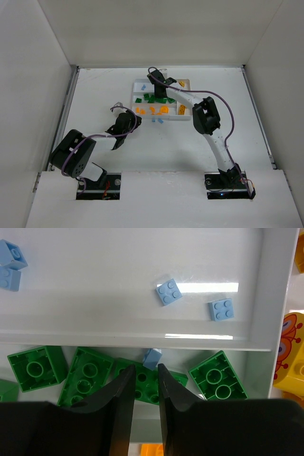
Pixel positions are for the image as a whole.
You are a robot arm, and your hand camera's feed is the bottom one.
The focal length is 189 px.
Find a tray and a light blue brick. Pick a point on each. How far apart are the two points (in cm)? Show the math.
Tray: at (95, 294), depth ≈ 15.6 cm
Light blue brick: at (152, 357), depth ≈ 15.4 cm
Gap across the image ≈ 7.0 cm
Depth gap = 15.6 - 15.4 = 0.2 cm
Total distance = √(gap across the image² + depth gap²) = √(7.0² + 0.2²) = 7.0 cm
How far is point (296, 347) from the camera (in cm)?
13.7
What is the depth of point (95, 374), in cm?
15.7
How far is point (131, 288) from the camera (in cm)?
15.6
